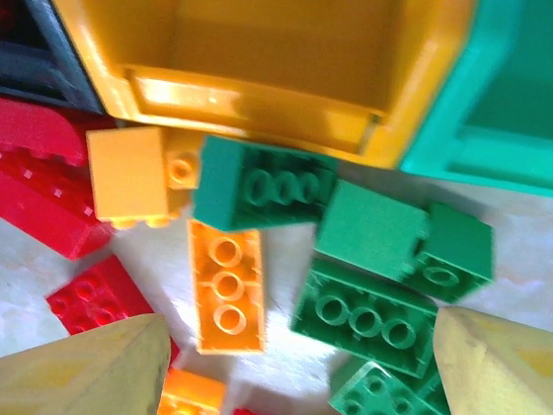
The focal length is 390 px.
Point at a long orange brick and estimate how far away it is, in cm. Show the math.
Location: (227, 287)
Opposite edges: (193, 288), (263, 285)
Apparent span = sqrt((263 - 193)**2 + (288 - 285)**2) = 70 px
Real span ~ 3.3 cm
Depth = focal length * real span / apparent span = 390 * 3.3 / 70 = 18.4 cm
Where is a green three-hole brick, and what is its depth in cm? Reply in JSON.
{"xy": [365, 316], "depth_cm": 17.9}
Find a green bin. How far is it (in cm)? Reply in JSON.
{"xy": [528, 109], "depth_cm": 17.8}
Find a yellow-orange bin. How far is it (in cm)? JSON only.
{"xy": [262, 99], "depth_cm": 14.2}
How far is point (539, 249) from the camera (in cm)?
18.8
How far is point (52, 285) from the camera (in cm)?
20.4
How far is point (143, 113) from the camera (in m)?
0.15
